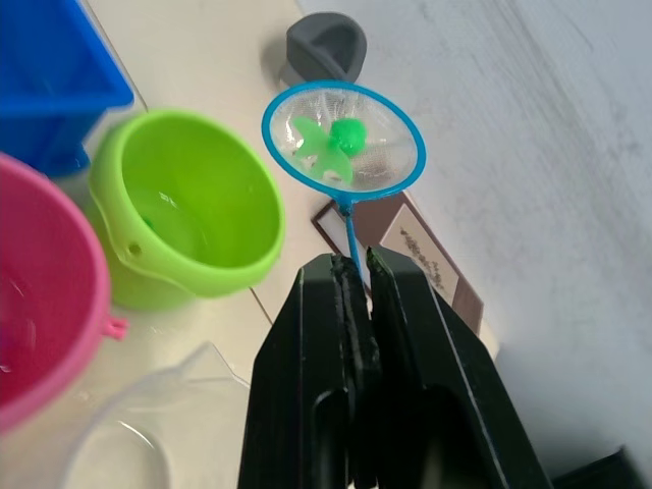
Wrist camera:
Of the point at column 572, row 94 and the point at column 415, row 146, the one nearer the lens is the point at column 415, row 146.
The front-to-back separation from the point at column 414, row 327 back to the point at column 248, row 182 is 8.8 inches.
Comparing how far the point at column 450, row 278 and the green toy fish at pixel column 330, row 137 are from the camera, the farther is the point at column 450, row 278.
The point at column 466, row 137 is at a depth of 24.2 inches.
The actual distance between the point at column 415, row 146 and the green toy fish at pixel column 330, row 137 is close to 1.7 inches.
The range from the camera to the point at column 106, row 64 is 10.3 inches.
The straight-line distance between the point at column 414, row 327 and the point at column 248, row 182 is 9.5 inches.
